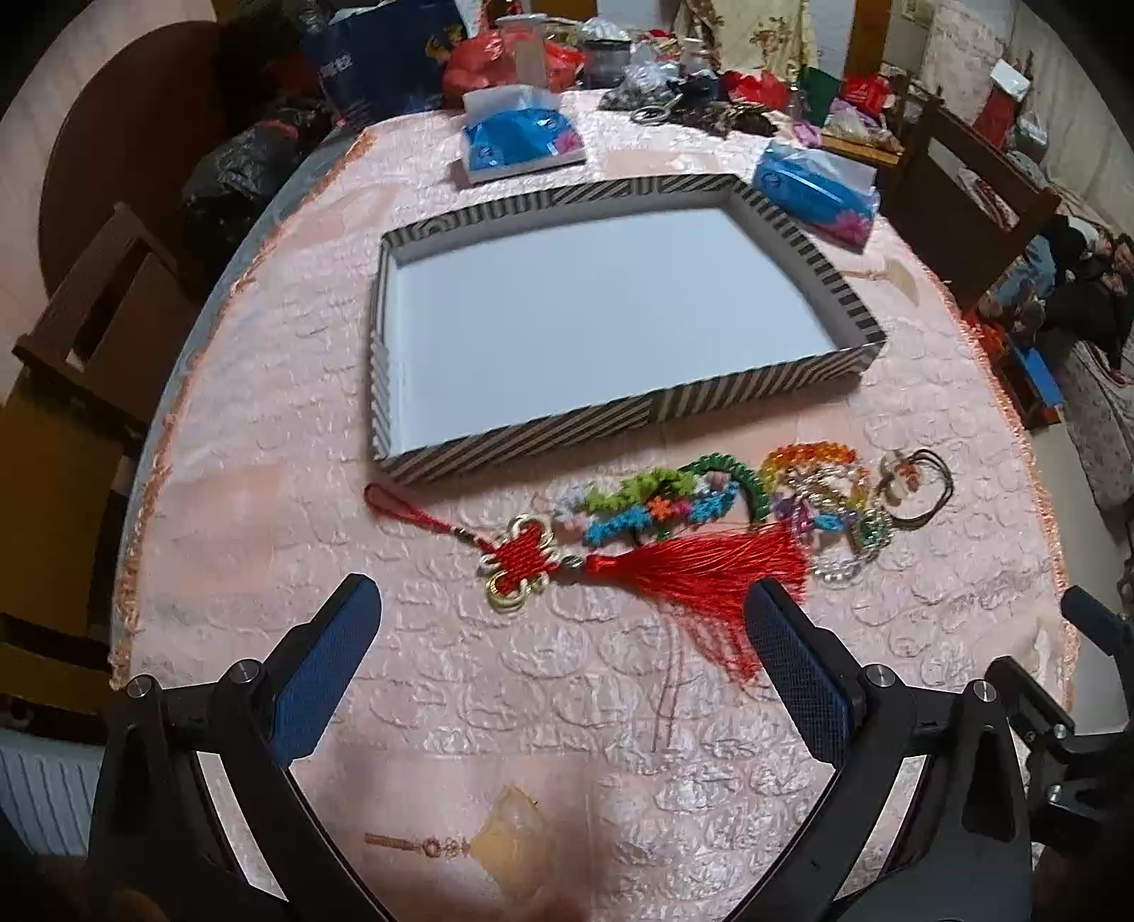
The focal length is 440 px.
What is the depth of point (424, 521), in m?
0.23
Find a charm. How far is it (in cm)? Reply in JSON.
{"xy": [521, 564], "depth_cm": 21.5}
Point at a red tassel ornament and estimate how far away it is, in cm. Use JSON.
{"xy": [699, 577], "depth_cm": 20.7}
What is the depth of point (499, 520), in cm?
23.0
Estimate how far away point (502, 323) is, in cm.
29.0
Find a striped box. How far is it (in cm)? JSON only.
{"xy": [616, 420], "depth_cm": 23.1}
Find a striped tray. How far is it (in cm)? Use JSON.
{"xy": [553, 318], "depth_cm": 28.8}
